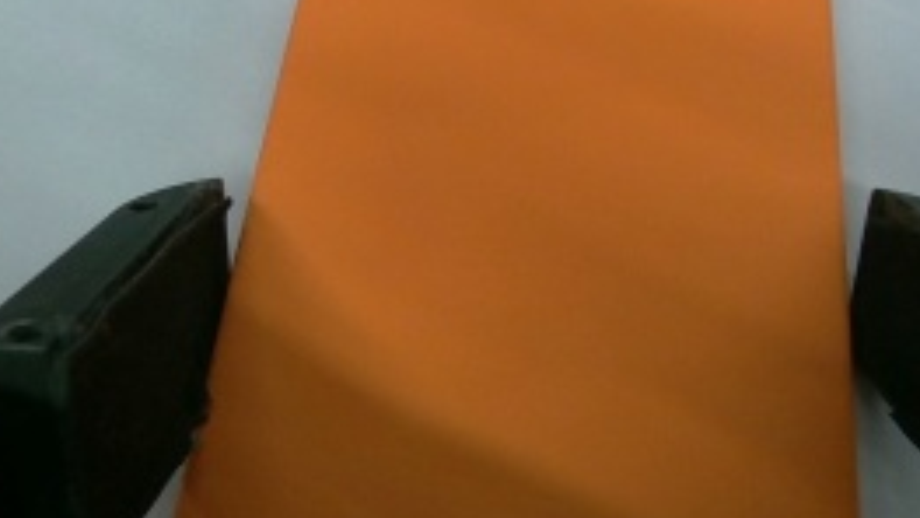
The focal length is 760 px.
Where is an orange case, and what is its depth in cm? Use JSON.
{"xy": [533, 365], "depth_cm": 8.0}
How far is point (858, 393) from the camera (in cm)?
8.6
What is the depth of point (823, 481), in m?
0.07
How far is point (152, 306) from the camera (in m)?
0.07
